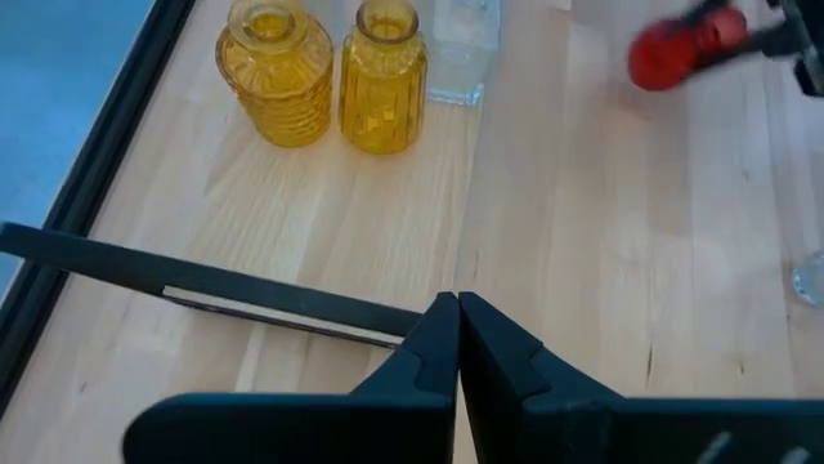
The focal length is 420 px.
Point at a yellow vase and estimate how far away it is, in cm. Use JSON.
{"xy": [384, 49], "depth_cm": 23.6}
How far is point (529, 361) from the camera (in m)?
0.068
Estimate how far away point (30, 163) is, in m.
1.159
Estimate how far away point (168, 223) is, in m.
0.332
